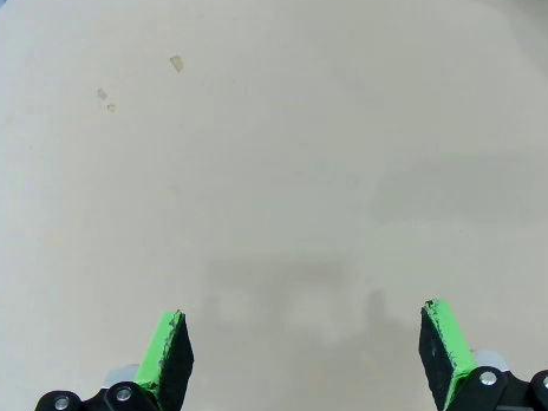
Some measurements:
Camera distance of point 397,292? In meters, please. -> Roughly 0.231 m from the viewpoint.
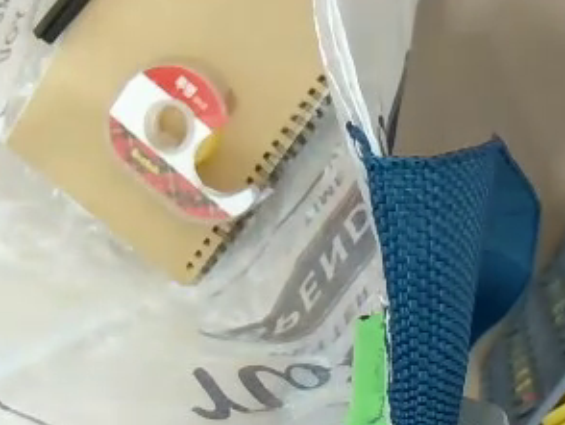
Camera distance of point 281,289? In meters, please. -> Roughly 0.381 m from the viewpoint.
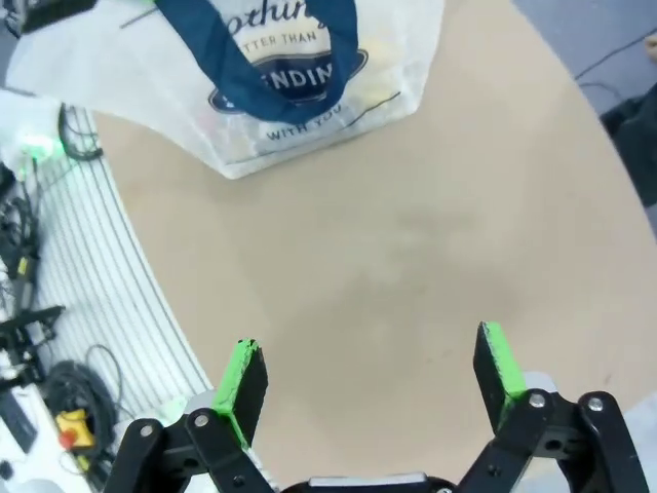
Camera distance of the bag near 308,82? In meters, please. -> Roughly 0.278 m from the viewpoint.
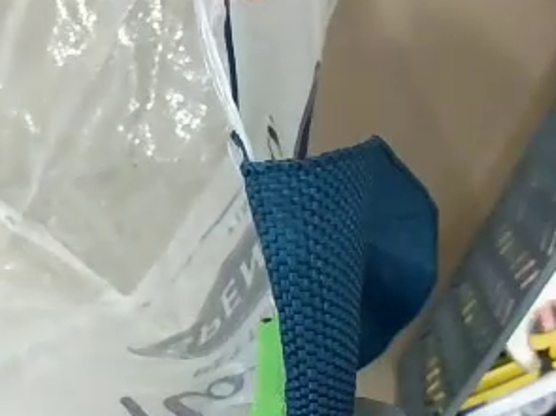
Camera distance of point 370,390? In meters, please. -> Roughly 0.393 m from the viewpoint.
